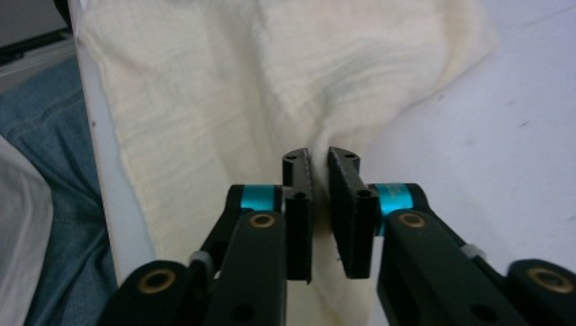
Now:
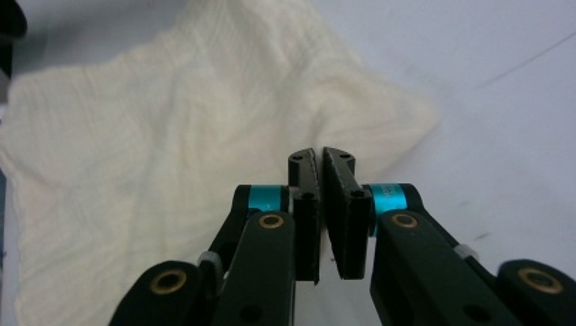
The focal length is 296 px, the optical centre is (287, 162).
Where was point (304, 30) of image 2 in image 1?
out of view
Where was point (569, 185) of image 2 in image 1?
[568, 95]
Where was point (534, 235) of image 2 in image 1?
[546, 123]
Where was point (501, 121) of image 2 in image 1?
[523, 56]
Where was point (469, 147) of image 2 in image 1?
[501, 70]
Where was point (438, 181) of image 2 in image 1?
[480, 89]
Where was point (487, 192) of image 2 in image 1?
[514, 97]
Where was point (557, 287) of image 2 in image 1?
on the gripper
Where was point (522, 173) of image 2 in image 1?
[538, 87]
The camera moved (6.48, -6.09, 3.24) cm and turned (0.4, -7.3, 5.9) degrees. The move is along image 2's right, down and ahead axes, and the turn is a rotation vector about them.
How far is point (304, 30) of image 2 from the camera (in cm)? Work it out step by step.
In image 1: out of view, so can't triangulate
Depth by eye ~ 17.1 cm
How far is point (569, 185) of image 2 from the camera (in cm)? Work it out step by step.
In image 1: (568, 95)
Lens distortion: small
Without the rotation = (568, 95) rotated by (-0.4, 7.3, -5.9) degrees = (639, 53)
Parallax in y = 53 - 185 = -132 px
Pixels from centre = 53 - 162 = -109 px
Depth = (focal length * move down - pixels from centre * move ahead) / parallax = (296 * (-6.09) - (-109) * 3.24) / (-132) = (-1802.64 - (-353.16)) / (-132) = -1449.48 / (-132) = 11.0 cm
